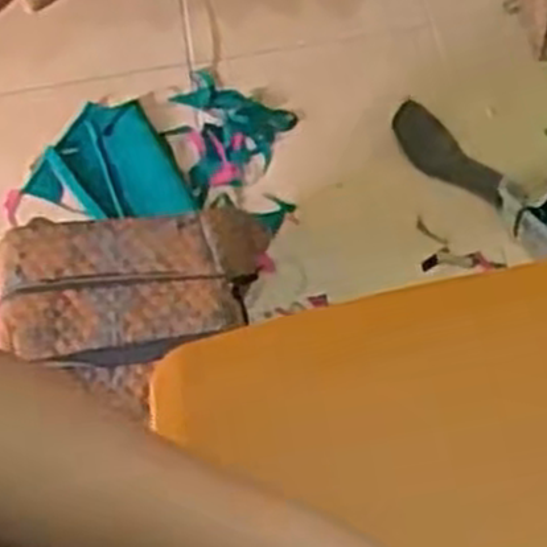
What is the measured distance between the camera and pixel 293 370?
2.119ft

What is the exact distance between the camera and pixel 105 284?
1173mm

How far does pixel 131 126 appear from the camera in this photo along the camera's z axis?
160.5 cm

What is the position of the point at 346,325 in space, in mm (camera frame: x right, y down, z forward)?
(45, 31, 642)

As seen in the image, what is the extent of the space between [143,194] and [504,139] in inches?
21.16

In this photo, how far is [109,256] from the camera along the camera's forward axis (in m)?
1.185

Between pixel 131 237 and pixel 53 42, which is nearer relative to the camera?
pixel 131 237

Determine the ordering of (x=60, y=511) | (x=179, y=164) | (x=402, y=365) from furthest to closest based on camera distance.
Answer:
(x=179, y=164) > (x=402, y=365) > (x=60, y=511)

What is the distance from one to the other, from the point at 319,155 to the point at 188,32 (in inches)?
12.63

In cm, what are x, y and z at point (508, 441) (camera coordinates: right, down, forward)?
(13.9, 9.9, 63.0)

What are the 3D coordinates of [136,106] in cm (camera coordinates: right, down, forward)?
(-21.1, -25.8, 160.7)

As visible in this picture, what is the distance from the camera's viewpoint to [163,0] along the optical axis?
66.20 inches

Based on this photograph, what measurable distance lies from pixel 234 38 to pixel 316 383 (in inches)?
43.97

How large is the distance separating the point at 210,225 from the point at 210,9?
63.4 centimetres

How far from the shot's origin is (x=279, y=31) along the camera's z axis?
166.8 centimetres

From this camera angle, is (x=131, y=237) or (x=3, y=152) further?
(x=3, y=152)

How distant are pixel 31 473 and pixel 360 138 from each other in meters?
1.217

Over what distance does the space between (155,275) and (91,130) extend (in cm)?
50.1

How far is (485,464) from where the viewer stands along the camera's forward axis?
63.4 cm

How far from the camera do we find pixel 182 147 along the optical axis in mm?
1556

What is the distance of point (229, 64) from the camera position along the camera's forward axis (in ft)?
5.336

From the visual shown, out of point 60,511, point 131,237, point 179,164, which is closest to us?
point 60,511
